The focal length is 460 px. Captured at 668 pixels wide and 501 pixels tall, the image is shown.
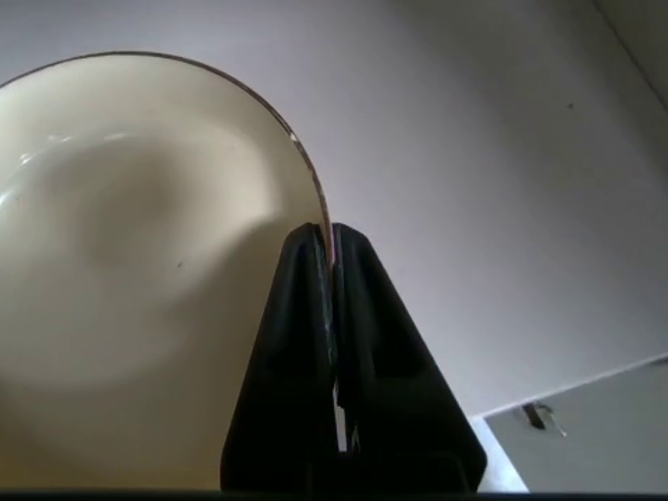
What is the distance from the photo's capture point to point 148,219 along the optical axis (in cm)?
19.3

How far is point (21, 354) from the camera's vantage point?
0.179 metres

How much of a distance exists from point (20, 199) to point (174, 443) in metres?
0.129

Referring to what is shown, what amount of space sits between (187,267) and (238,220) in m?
0.031

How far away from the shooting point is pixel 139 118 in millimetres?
188

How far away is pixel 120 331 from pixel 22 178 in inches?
3.30

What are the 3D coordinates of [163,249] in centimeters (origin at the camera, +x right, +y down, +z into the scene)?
(-7.4, 0.0, 19.1)

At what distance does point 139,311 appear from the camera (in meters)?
0.188

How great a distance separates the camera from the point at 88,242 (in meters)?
0.193

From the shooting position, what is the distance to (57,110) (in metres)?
0.182

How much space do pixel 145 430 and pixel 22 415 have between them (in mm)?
51

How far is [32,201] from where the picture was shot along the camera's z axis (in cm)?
19.3

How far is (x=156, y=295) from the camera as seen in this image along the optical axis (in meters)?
0.189

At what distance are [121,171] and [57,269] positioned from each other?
52 millimetres

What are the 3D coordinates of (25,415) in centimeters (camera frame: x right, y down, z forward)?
(-12.3, 6.6, 16.9)

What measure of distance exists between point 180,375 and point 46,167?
11.2 cm

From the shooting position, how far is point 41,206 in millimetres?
193

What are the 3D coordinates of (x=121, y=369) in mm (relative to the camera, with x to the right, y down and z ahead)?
(-88, 49, 181)
